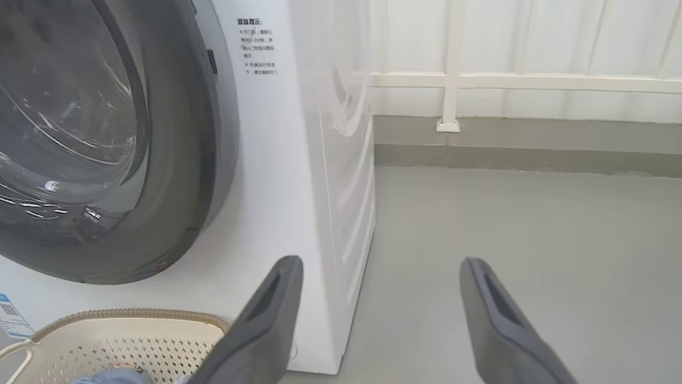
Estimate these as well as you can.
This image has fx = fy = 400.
[request] What distance is the point at <396, 7> from the camera at?
[reply] I'd say 121.2 cm.
[request] Find the distance between the point at <153, 86> and the camera.
[reply] It's 35.7 cm away.
[request] Tell me the distance from the camera to the point at <414, 124>.
[reply] That's 133.6 cm.
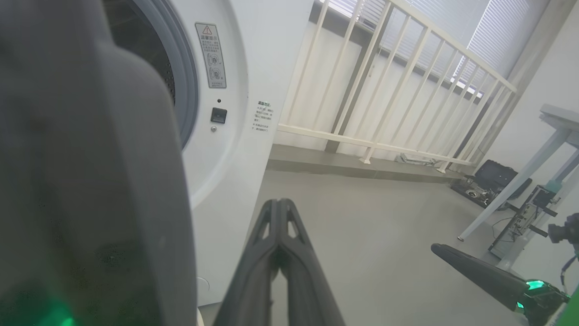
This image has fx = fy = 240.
[request] What distance is the point at <539, 94> from the camera at?
[reply] I'd say 202.5 cm.
[request] Find the distance between the point at <359, 80> and the camera.
[reply] It's 151.0 cm away.
[request] Tell me the distance from the camera to the point at <441, 49>.
[reply] That's 161.4 cm.
